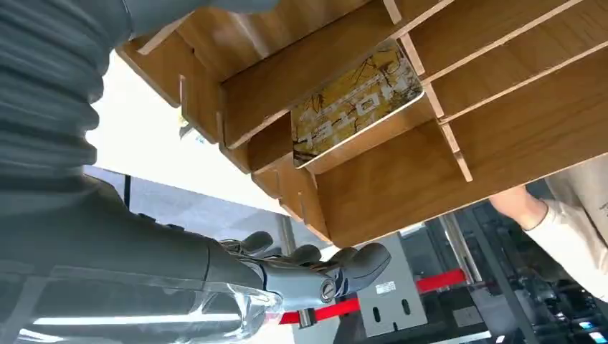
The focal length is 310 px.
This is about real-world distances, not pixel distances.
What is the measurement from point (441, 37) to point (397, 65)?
0.043 m

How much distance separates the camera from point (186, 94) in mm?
155

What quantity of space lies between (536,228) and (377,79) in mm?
706

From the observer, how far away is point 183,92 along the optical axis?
0.153 m

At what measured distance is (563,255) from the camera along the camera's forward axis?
25.71 inches

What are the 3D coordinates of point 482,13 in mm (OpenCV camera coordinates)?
(82, -74, 142)

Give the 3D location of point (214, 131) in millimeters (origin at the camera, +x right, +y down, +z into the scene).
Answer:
(-48, -23, 166)

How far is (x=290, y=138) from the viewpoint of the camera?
174mm

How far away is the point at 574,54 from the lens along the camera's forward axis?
14.2 centimetres

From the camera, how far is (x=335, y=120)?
0.433 ft

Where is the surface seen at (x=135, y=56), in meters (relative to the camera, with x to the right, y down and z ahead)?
(-0.072, -0.050, 0.131)

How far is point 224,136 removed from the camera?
0.173 m

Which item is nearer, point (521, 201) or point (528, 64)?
point (528, 64)

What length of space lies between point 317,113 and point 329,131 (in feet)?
0.046

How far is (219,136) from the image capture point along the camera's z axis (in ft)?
0.552

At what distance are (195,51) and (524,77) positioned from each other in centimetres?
17.1

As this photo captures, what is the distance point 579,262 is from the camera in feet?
2.113

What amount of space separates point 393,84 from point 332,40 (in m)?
0.052

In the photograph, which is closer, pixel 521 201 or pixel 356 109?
pixel 356 109
